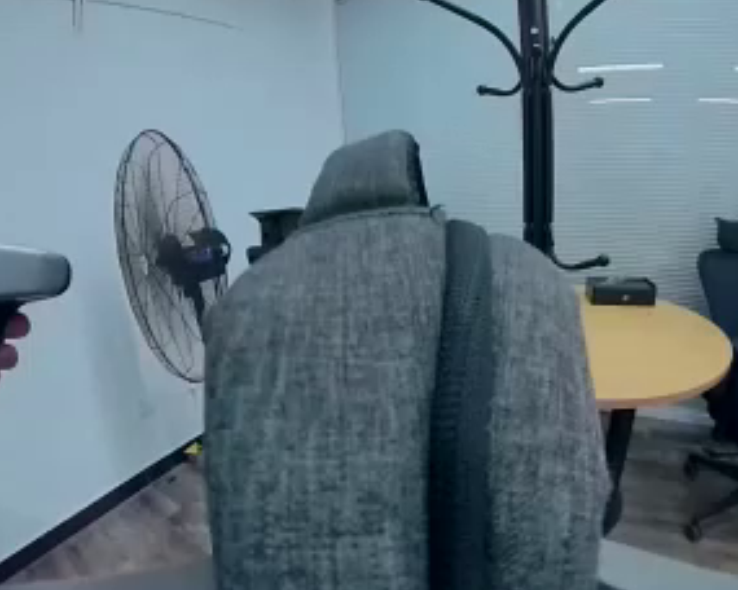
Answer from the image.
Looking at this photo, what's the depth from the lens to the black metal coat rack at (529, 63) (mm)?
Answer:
Maybe 583 millimeters.
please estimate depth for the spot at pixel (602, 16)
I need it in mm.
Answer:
I'd say 1346 millimeters.
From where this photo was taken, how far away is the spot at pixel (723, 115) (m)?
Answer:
The spot at pixel (723, 115) sits about 1.165 meters away.
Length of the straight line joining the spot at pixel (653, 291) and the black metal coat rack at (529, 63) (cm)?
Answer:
104.0 centimeters
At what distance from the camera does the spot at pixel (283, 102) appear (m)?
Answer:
Looks like 2.110 meters.
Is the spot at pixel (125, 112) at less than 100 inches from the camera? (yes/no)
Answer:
yes
